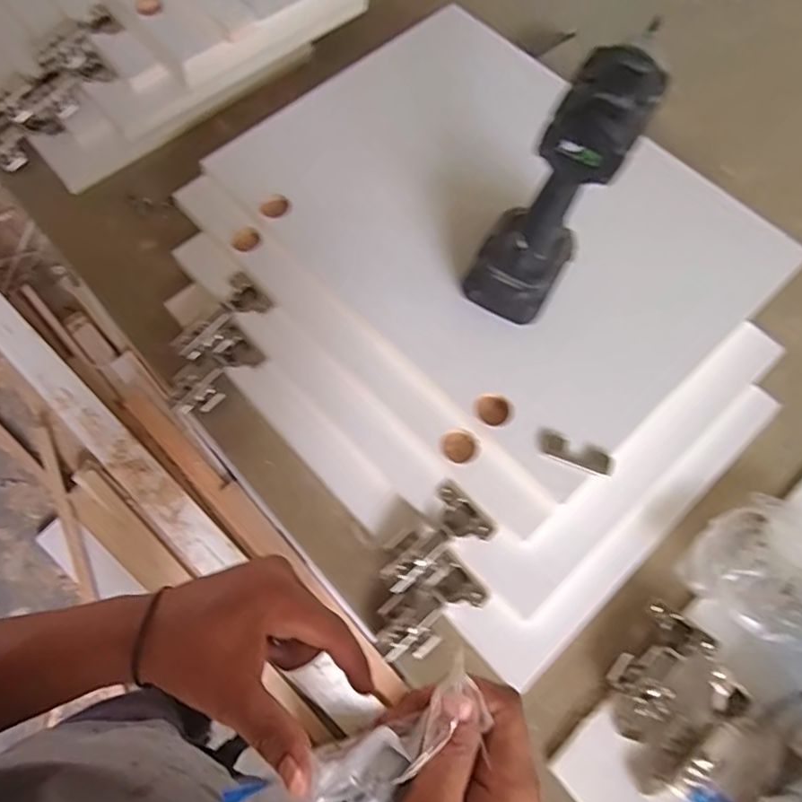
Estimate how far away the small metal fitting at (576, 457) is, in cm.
53.7
